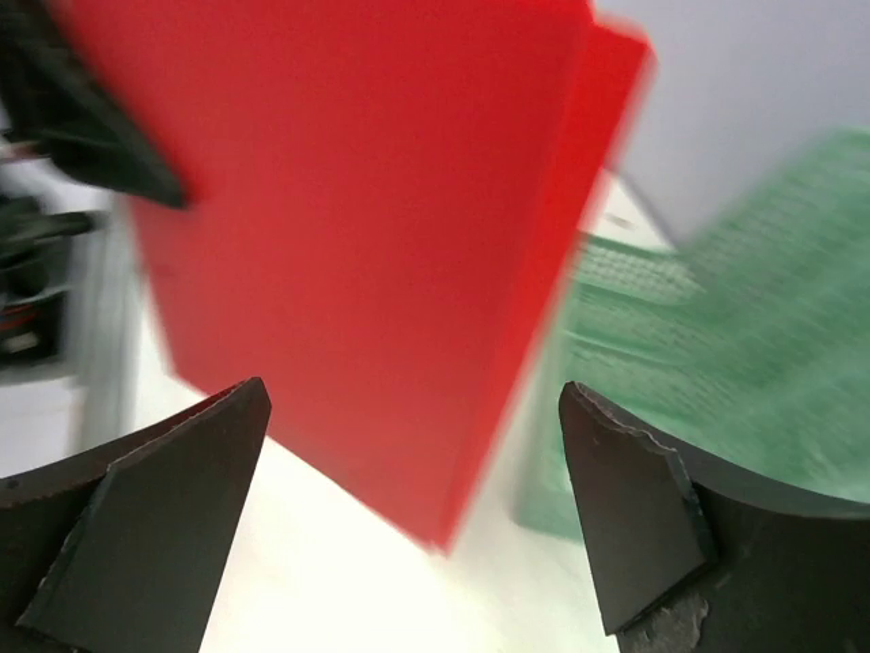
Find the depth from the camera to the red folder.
Its depth is about 6.7 in.
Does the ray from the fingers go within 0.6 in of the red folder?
No.
